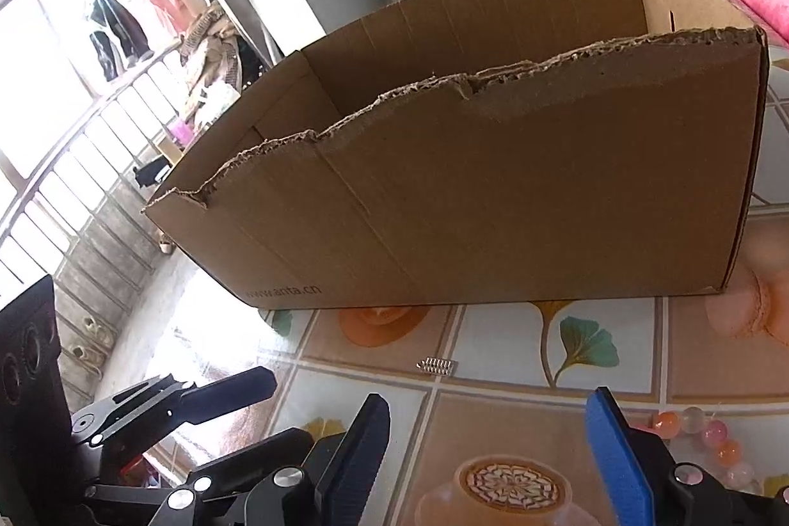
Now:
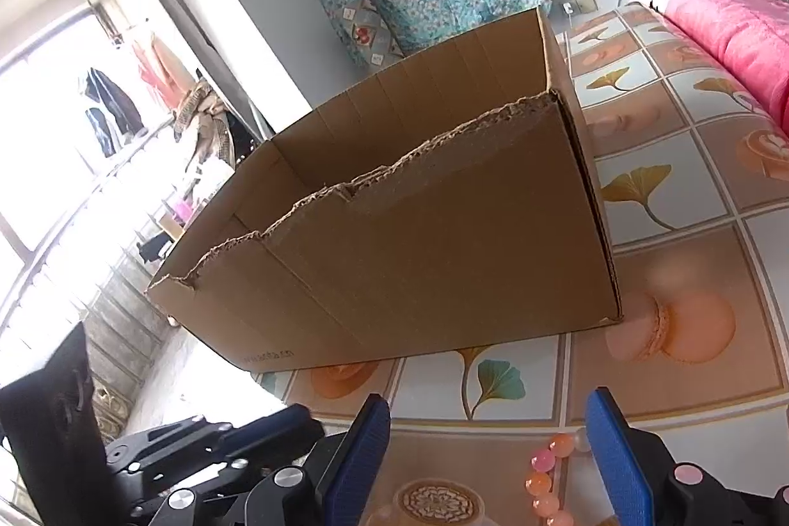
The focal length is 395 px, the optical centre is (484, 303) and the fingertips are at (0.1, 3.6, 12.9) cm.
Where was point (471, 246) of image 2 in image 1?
[602, 185]
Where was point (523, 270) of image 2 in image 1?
[650, 223]
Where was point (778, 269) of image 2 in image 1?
out of view
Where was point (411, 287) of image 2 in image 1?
[505, 225]
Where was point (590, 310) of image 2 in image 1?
[699, 275]
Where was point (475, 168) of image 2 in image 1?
[647, 91]
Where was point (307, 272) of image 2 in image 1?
[366, 194]
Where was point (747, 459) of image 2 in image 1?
out of view
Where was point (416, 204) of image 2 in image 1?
[554, 122]
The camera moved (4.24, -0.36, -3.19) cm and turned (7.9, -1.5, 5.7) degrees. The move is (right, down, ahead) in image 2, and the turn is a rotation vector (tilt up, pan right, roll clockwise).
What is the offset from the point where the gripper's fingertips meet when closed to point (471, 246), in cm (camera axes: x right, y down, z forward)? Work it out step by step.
Same point in image 1: (602, 185)
Lens distortion: small
With the camera's turn undone = (602, 185) rotated by (-7.9, 1.5, -5.7) degrees = (600, 230)
Shift in x = 600 - 471 = 129 px
Pixels from centre = 600 - 484 = 116 px
Depth = (focal length * move right - pixels from centre * move ahead) / shift = (395 * 4.24 - 116 * (-3.19)) / 129 = (1674.8 - (-370.04)) / 129 = 2044.84 / 129 = 15.9 cm
Right of the camera = (x - centre x) * depth / focal length = (471 - 484) * 15.9 / 395 = -0.5 cm
Down from the camera = (y - centre y) * depth / focal length = (246 - 303) * 15.9 / 395 = -2.3 cm
Offset = (right, down, depth) - fingertips = (-0.5, -2.3, 15.9) - (0.1, 3.6, 12.9) = (-0.6, -5.9, 3.0) cm
Between the fingers? no
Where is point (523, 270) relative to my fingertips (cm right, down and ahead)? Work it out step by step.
Same point in image 1: (650, 223)
Lens distortion: too large to triangulate
Depth by eye ~ 15.6 cm
Right of the camera = (x - centre x) * depth / focal length = (523 - 484) * 15.6 / 395 = 1.5 cm
Down from the camera = (y - centre y) * depth / focal length = (270 - 303) * 15.6 / 395 = -1.3 cm
Offset = (right, down, depth) - fingertips = (1.5, -1.3, 15.6) - (0.1, 3.6, 12.9) = (1.4, -4.9, 2.7) cm
Between the fingers? no
